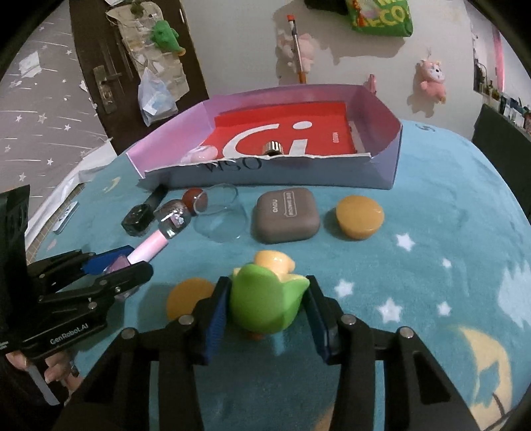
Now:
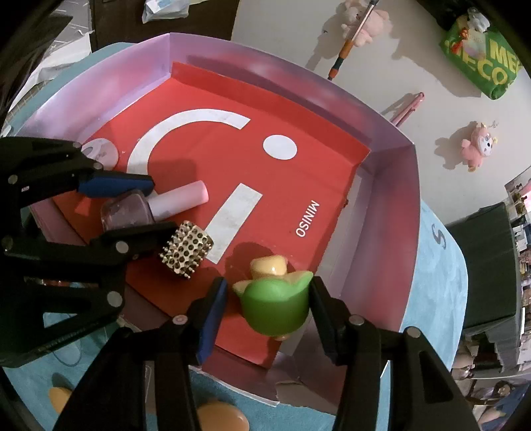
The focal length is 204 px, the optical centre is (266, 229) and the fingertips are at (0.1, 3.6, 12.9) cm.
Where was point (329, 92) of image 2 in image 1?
[308, 89]
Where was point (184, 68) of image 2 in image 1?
[222, 117]
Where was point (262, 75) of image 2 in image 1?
[269, 103]
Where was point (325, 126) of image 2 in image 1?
[317, 106]
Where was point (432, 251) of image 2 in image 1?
[424, 134]
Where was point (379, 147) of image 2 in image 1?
[349, 98]
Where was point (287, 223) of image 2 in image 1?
[327, 142]
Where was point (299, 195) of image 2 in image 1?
[325, 133]
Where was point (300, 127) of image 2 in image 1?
[306, 114]
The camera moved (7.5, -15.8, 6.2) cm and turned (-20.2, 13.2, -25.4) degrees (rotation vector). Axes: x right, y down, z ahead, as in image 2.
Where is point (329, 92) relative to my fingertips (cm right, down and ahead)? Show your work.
Match in image 1: (308, 89)
Lens distortion: too large to triangulate
Depth by eye ≈ 15.2 cm
Right of the camera ≈ 5.9 cm
Down from the camera ≈ -12.9 cm
Offset = (right, down, depth) − fingertips = (5.9, -12.9, 15.2) − (0.1, 3.6, 12.9) = (5.8, -16.5, 2.3) cm
Between the fingers? no
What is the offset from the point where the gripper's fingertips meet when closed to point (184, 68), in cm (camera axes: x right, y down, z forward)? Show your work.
Match in image 1: (222, 117)
Lens distortion: too large to triangulate
Depth by eye ≈ 17.2 cm
Right of the camera ≈ -9.8 cm
Down from the camera ≈ -19.5 cm
Offset = (right, down, depth) − fingertips = (-9.8, -19.5, 17.2) − (0.1, 3.6, 12.9) = (-9.9, -23.1, 4.3) cm
Between the fingers? no
